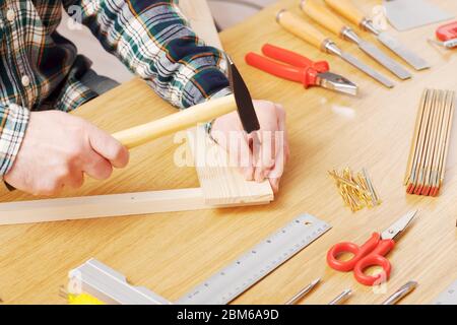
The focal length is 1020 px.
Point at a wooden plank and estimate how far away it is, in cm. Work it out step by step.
Pixel: (223, 175)
Edges: (187, 136), (261, 203)
Size in pixels = sqrt((261 - 187)**2 + (203 - 136)**2) = 100 px
True size ~ 12.2 cm
Depth = focal length * true size / size in pixels = 1020 * 12.2 / 100 = 124.4 cm
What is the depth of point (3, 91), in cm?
137.5
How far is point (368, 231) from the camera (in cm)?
117.6
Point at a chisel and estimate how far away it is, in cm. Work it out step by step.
Pixel: (324, 43)
Edges: (277, 13), (393, 85)
Size in pixels = sqrt((393 - 277)**2 + (85 - 13)**2) = 137 px
True size ~ 20.3 cm
Depth = focal length * true size / size in pixels = 1020 * 20.3 / 137 = 151.1 cm
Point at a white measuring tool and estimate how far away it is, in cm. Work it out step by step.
Pixel: (213, 285)
Edges: (73, 291), (329, 229)
Size in pixels = sqrt((329 - 73)**2 + (291 - 229)**2) = 263 px
True size ~ 29.2 cm
Depth = focal length * true size / size in pixels = 1020 * 29.2 / 263 = 113.2 cm
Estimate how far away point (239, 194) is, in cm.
121.9
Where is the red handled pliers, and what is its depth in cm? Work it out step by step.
Pixel: (300, 69)
Edges: (248, 53), (356, 88)
Size in pixels = sqrt((356 - 248)**2 + (88 - 53)**2) = 114 px
True size ~ 16.0 cm
Depth = focal length * true size / size in pixels = 1020 * 16.0 / 114 = 143.2 cm
